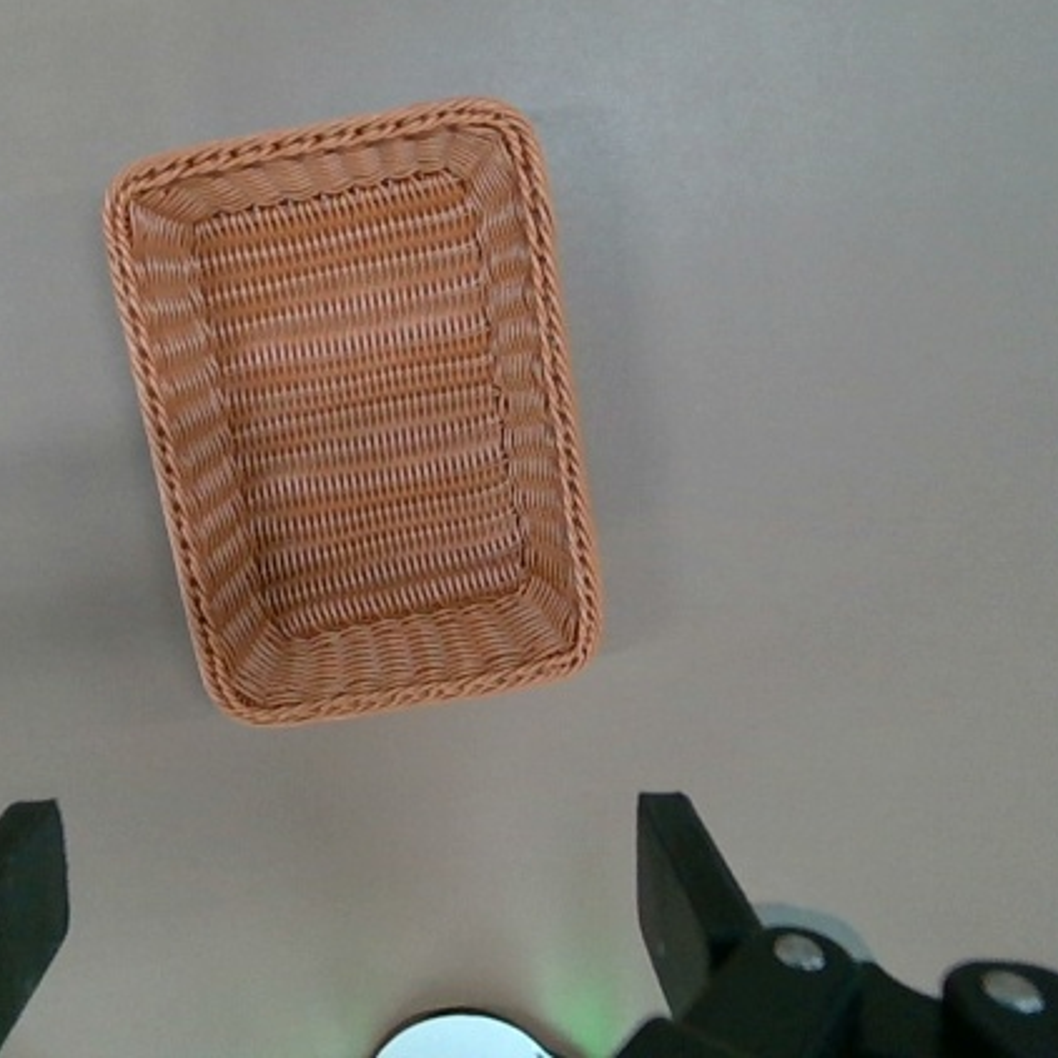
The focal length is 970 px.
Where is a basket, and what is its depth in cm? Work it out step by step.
Position in the image: (342, 299)
Opposite edges: (311, 128), (414, 703)
Apparent span = √((414 − 311)² + (703 − 128)²) = 584 px
True span ≈ 33.6 cm
Depth = focal length × true span ÷ apparent span = 970 × 33.6 ÷ 584 = 55.8 cm
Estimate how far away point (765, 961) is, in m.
0.103
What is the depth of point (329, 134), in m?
0.522
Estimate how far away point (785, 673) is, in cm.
64.3
